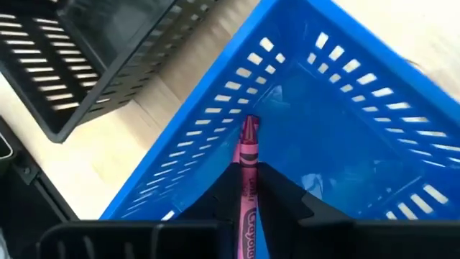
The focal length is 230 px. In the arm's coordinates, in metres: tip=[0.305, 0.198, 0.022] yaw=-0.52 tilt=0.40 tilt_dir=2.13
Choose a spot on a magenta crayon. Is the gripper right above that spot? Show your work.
Magenta crayon: at (248, 142)
Where the gripper would land: (263, 155)
Error right in the picture: about 0.000 m
Error up in the picture: about 0.015 m
Picture right, in the arm's axes = (cos(yaw), sin(yaw)) = (cos(-0.52), sin(-0.52)) = (0.868, -0.497)
Picture up, in the arm's axes = (-sin(yaw), cos(yaw)) = (0.497, 0.868)
Move = error right * picture right + error up * picture up = 0.000 * (0.868, -0.497) + 0.015 * (0.497, 0.868) = (0.007, 0.013) m
Goal = tip + move = (0.305, 0.198) + (0.007, 0.013) = (0.312, 0.211) m
Length of the move = sqrt(0.007^2 + 0.013^2) = 0.015 m
Lined up (within 0.02 m)? 0.015 < 0.02, so yes
